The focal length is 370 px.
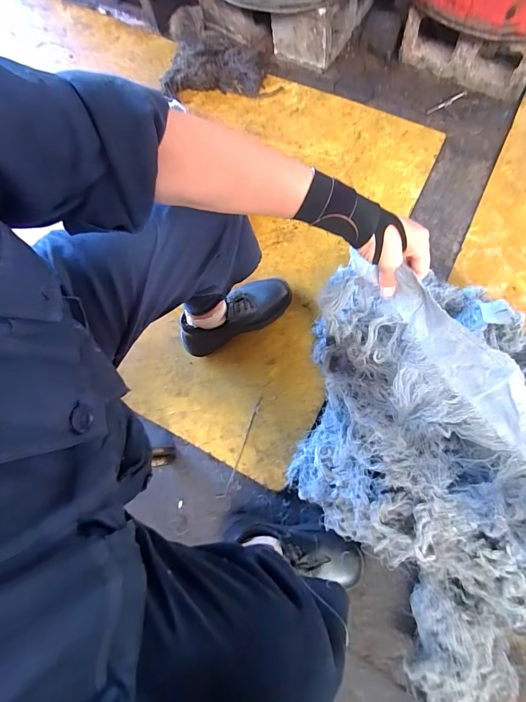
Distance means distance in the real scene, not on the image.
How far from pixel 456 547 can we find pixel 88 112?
754 millimetres

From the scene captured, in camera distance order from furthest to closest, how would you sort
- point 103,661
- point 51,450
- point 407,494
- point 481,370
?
point 407,494 → point 481,370 → point 51,450 → point 103,661

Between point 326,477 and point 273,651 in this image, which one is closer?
point 273,651

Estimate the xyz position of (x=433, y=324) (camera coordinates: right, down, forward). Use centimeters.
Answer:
(19.3, -3.3, 38.8)

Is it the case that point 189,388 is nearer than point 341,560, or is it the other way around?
point 341,560

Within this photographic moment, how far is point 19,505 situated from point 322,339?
2.119 feet

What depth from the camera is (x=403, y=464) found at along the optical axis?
572mm

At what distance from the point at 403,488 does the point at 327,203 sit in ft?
1.590

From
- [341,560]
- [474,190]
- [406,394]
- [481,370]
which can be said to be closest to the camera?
[481,370]

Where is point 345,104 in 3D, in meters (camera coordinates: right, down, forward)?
(0.241, -0.719, 0.938)

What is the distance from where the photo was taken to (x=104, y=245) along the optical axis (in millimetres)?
428

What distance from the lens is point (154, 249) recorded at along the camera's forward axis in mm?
436

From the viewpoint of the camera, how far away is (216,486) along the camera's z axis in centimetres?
81.0

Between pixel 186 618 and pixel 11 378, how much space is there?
224mm

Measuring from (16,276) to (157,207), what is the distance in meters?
0.196

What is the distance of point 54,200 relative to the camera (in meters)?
0.271

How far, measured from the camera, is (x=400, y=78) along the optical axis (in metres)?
0.922

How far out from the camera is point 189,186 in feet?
1.022

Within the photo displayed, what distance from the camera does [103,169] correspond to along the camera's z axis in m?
0.263

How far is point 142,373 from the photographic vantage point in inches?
34.79

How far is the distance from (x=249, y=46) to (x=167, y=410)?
108.1 centimetres

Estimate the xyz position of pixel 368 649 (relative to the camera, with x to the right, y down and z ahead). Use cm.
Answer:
(19.7, 51.4, 72.1)

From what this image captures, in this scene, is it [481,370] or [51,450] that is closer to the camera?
[51,450]
